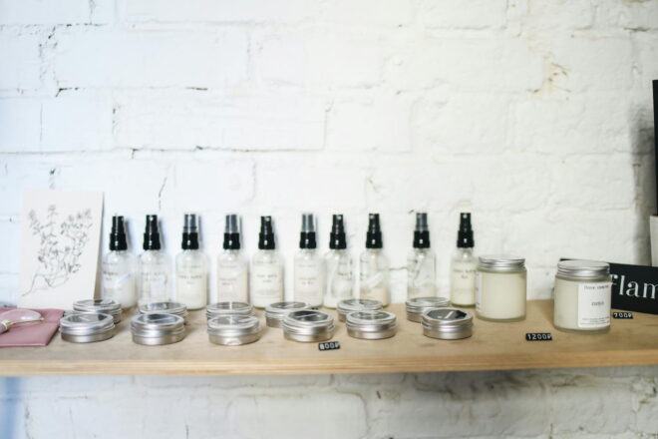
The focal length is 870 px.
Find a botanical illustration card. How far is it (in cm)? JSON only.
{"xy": [59, 246], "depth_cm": 117.2}
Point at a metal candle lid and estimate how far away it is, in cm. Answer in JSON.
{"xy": [87, 327], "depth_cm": 100.8}
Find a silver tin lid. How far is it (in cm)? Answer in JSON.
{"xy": [157, 324], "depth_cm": 100.5}
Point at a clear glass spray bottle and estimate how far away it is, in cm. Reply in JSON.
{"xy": [191, 267], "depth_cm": 116.1}
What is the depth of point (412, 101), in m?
1.203
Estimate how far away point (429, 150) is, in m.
1.209
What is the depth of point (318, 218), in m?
1.200
